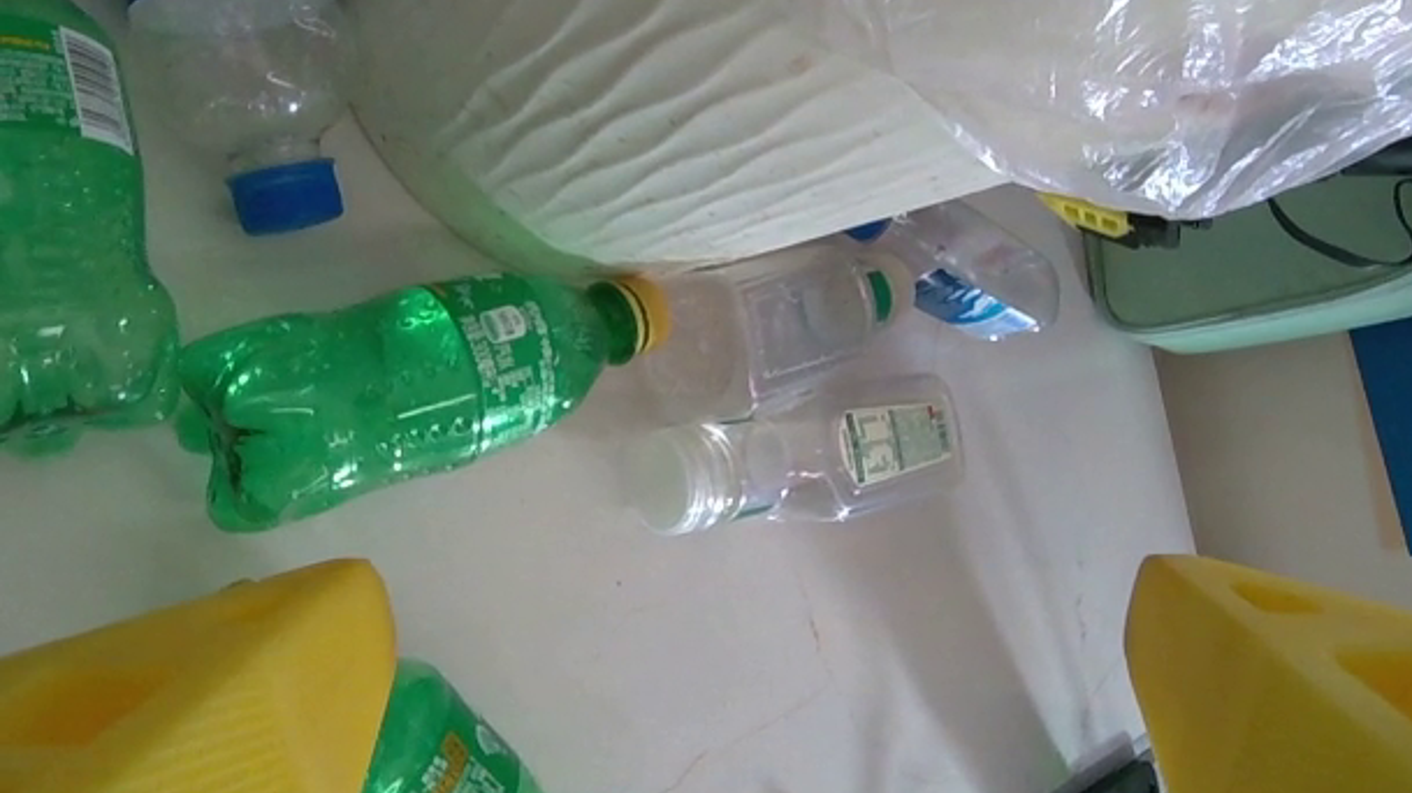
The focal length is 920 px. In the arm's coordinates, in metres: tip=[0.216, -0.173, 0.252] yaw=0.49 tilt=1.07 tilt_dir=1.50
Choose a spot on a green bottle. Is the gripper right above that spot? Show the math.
Green bottle: pixel (328, 406)
Where the gripper would land: (177, 626)
Error right in the image ~ 0.014 m
Error up in the image ~ 0.055 m
Image right, in the arm's axes = (cos(yaw), sin(yaw)) = (cos(0.49), sin(0.49)) = (0.882, 0.471)
Image up, in the arm's axes = (-sin(yaw), cos(yaw)) = (-0.471, 0.882)
Move = error right * image right + error up * image up = 0.014 * (0.882, 0.471) + 0.055 * (-0.471, 0.882) = (-0.014, 0.055) m
New position = tip + move = (0.216, -0.173) + (-0.014, 0.055) = (0.202, -0.118) m
Distance to move = sqrt((-0.014)**2 + 0.055**2) = 0.057 m
Lined up (within 0.02 m)? 0.057 >= 0.02, so no
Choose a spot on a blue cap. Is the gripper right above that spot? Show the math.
Blue cap: pixel (281, 198)
Where the gripper would land: (177, 626)
Error right in the image ~ -0.003 m
Error up in the image ~ 0.120 m
Image right, in the arm's axes = (cos(yaw), sin(yaw)) = (cos(0.49), sin(0.49)) = (0.882, 0.471)
Image up, in the arm's axes = (-sin(yaw), cos(yaw)) = (-0.471, 0.882)
Move = error right * image right + error up * image up = -0.003 * (0.882, 0.471) + 0.120 * (-0.471, 0.882) = (-0.059, 0.104) m
New position = tip + move = (0.216, -0.173) + (-0.059, 0.104) = (0.157, -0.069) m
Distance to move = sqrt((-0.059)**2 + 0.104**2) = 0.120 m
Lined up (within 0.02 m)? 0.120 >= 0.02, so no
